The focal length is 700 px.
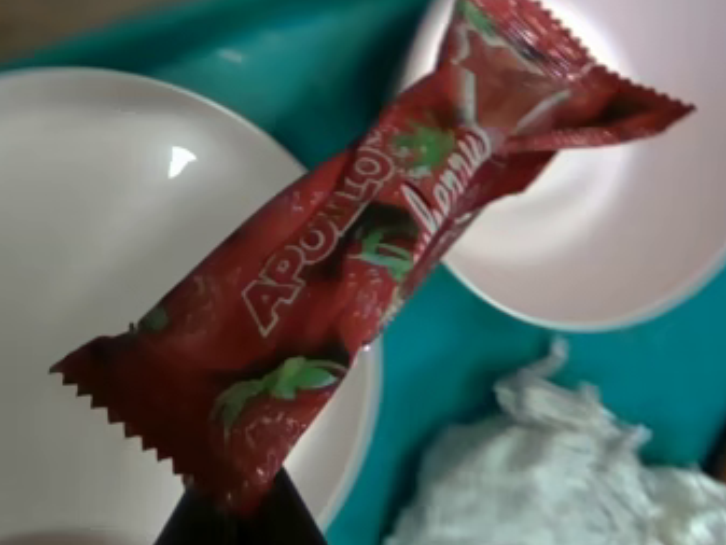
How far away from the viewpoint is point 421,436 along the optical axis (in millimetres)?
269

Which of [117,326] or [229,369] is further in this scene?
[117,326]

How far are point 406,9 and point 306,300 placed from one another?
0.178m

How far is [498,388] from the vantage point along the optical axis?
263mm

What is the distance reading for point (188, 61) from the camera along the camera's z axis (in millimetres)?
218

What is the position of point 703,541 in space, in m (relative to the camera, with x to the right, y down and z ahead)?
(0.117, 0.094, 0.271)

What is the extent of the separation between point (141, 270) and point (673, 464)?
22.5cm

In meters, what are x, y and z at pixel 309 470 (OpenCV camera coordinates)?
(-0.019, 0.068, 0.244)

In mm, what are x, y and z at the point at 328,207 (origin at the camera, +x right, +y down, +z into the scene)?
(-5, -8, 91)

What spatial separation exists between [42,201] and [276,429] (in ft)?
0.515

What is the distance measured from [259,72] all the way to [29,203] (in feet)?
0.281

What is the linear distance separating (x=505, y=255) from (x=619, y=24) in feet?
0.276

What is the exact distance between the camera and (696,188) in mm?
247

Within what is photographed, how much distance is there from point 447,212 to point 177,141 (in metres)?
0.137

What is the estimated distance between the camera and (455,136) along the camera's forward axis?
0.327 ft

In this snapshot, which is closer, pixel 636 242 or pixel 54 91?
pixel 54 91

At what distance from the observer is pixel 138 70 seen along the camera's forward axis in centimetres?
21.3

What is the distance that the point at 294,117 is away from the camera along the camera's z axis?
0.233 meters

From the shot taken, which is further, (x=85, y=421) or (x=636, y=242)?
(x=636, y=242)

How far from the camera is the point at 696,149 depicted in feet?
0.815

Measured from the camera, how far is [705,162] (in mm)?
247

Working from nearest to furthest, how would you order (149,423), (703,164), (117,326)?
(149,423) → (117,326) → (703,164)

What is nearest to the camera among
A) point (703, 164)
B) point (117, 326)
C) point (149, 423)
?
point (149, 423)
